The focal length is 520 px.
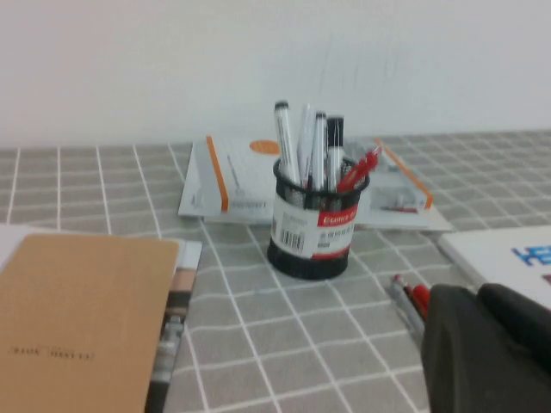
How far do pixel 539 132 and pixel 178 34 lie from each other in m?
0.644

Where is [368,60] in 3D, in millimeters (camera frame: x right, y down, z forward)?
(148, -230, 786)

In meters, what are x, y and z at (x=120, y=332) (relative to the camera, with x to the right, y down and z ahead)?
(-0.114, 0.091, 0.400)

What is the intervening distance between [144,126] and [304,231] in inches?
14.29

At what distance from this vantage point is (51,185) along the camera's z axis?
61.7 cm

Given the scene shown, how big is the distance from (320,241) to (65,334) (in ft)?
0.751

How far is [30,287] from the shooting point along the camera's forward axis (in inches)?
17.16

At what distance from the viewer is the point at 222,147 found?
2.340ft

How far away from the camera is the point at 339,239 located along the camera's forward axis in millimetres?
494

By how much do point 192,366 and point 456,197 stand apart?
1.437 ft

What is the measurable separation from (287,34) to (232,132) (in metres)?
0.161

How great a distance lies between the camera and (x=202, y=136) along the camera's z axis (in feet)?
2.532

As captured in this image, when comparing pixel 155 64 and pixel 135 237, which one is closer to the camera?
pixel 135 237

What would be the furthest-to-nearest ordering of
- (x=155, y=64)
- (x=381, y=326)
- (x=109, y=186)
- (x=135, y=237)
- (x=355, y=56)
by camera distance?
(x=355, y=56)
(x=155, y=64)
(x=109, y=186)
(x=135, y=237)
(x=381, y=326)

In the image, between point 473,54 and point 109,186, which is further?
point 473,54

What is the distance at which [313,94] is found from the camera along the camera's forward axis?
79.0cm

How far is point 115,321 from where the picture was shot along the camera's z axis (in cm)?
41.0

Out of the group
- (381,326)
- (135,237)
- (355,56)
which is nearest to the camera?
(381,326)

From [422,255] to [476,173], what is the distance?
0.875 ft

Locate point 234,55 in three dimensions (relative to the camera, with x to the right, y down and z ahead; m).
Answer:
(-0.049, -0.219, 0.724)

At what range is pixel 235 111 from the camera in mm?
769

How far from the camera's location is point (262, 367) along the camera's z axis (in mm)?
400
